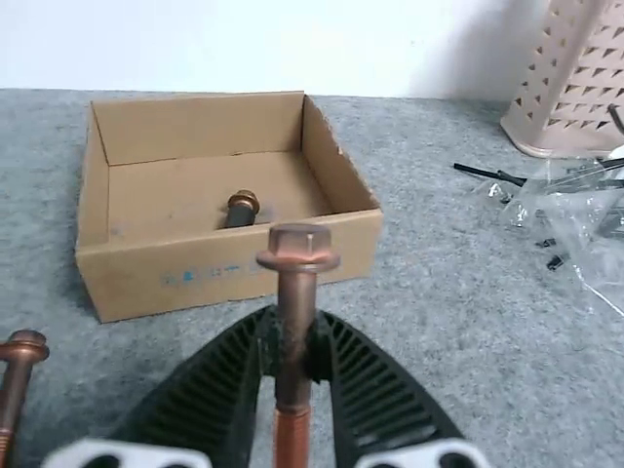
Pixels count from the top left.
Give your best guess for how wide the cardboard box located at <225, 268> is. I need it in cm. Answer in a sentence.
From the image, the width of the cardboard box located at <225, 268> is estimated at 15.3 cm.
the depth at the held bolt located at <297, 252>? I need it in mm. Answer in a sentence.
Along the camera's viewing axis, the held bolt located at <297, 252> is 111 mm out.
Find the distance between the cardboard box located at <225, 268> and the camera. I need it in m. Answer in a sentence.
The depth of the cardboard box located at <225, 268> is 0.225 m.
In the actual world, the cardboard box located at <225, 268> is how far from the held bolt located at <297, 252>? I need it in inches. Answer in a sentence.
The 3D distance between the cardboard box located at <225, 268> and the held bolt located at <297, 252> comes to 4.8 in.
